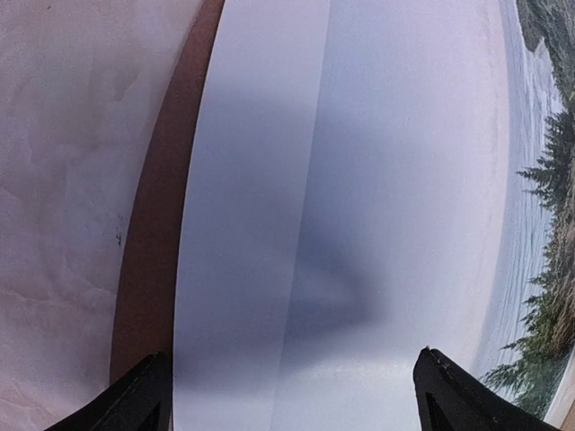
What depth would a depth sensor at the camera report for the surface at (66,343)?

approx. 8.5 cm

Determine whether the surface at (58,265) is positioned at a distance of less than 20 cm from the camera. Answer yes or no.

yes

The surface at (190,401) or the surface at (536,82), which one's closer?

the surface at (190,401)

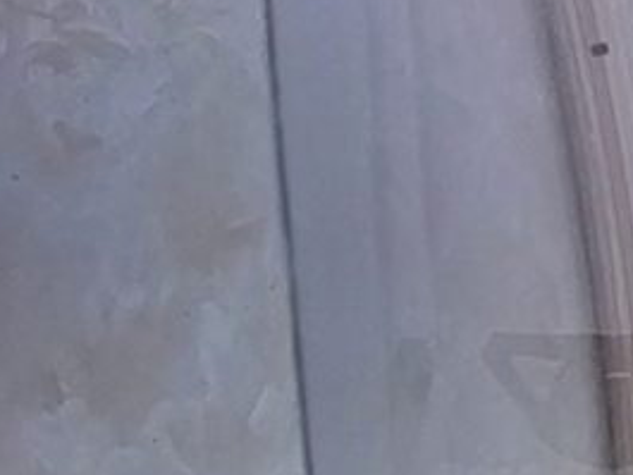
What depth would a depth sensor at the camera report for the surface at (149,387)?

approx. 17.8 cm

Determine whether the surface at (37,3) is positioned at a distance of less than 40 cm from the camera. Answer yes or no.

yes

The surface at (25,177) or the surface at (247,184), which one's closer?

the surface at (25,177)

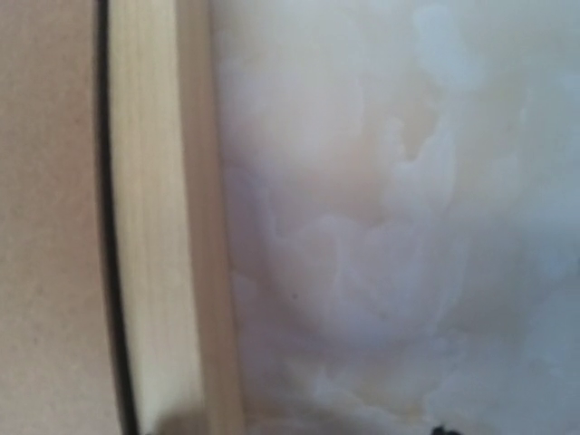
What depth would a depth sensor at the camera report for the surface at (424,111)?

approx. 11.0 cm

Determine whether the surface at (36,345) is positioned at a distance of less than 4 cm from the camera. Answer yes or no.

no

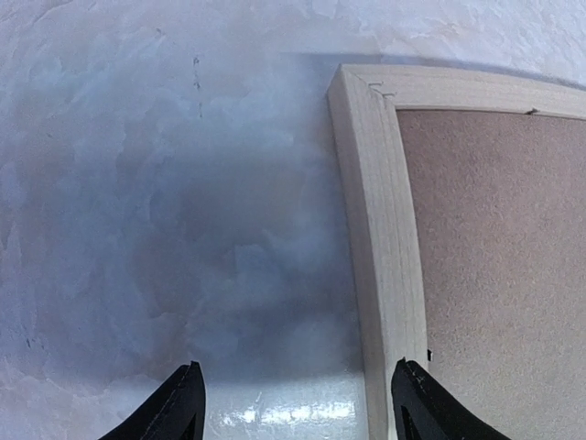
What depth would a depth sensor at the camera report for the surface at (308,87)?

approx. 13.4 cm

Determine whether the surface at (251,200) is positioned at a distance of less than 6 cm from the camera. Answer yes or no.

no

